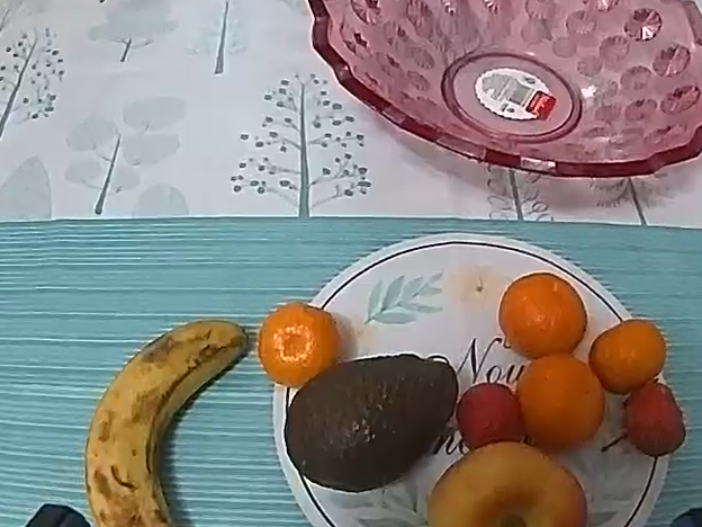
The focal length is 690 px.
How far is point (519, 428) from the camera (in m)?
0.314
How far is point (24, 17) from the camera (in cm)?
51.2
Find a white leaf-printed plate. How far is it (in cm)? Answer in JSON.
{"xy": [428, 294], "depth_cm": 37.7}
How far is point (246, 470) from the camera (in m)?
0.324
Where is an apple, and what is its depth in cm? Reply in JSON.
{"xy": [509, 512], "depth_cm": 26.5}
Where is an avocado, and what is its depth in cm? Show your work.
Position in the image: (365, 421)
Edge pixels: (285, 432), (453, 415)
Apparent size = √((453 - 285)² + (432 - 415)²) = 169 px
True size ≈ 7.5 cm
Depth = focal length · true size / apparent size = 690 · 7.5 / 169 = 30.6 cm
